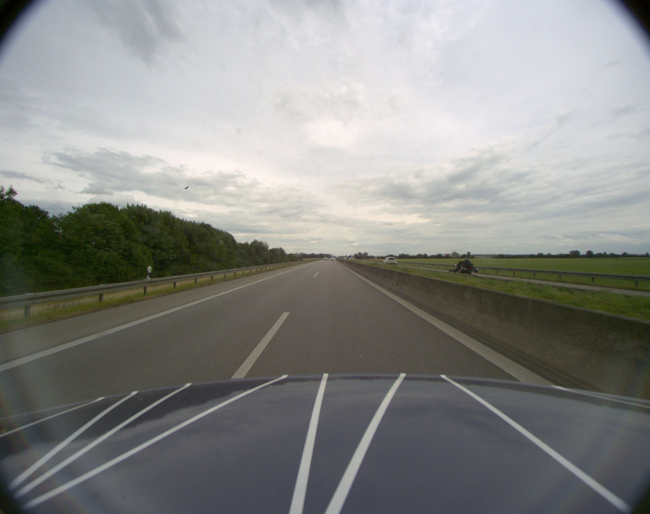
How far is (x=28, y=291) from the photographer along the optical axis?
2294cm

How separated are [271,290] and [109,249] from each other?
34922mm

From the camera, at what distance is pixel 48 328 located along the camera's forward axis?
19.7 feet

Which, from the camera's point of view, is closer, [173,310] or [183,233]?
[173,310]

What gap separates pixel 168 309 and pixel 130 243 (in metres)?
37.4

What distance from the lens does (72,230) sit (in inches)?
1174

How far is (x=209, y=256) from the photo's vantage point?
57.3 m

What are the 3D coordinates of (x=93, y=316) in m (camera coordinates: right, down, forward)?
(-7.39, 1.79, 7.25)

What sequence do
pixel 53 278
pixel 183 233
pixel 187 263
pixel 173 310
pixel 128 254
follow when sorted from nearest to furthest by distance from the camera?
1. pixel 173 310
2. pixel 53 278
3. pixel 128 254
4. pixel 187 263
5. pixel 183 233

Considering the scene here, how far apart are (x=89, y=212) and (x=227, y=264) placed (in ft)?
97.7

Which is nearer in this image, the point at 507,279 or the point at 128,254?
the point at 507,279

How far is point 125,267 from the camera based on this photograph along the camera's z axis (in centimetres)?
3255

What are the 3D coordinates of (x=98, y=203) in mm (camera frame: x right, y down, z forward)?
(-36509, -8923, 36601)

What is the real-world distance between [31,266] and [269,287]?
29.8m

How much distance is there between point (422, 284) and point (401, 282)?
2.03 m

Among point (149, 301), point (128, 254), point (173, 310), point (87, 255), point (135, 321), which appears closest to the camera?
point (135, 321)

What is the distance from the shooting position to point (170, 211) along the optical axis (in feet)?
160

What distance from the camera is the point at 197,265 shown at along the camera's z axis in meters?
48.4

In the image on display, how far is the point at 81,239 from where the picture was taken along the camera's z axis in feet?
99.8

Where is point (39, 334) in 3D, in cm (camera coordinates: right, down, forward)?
(-699, 182, 556)

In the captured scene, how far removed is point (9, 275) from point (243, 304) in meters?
31.1

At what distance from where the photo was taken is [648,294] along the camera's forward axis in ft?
36.7

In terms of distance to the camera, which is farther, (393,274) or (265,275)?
(265,275)
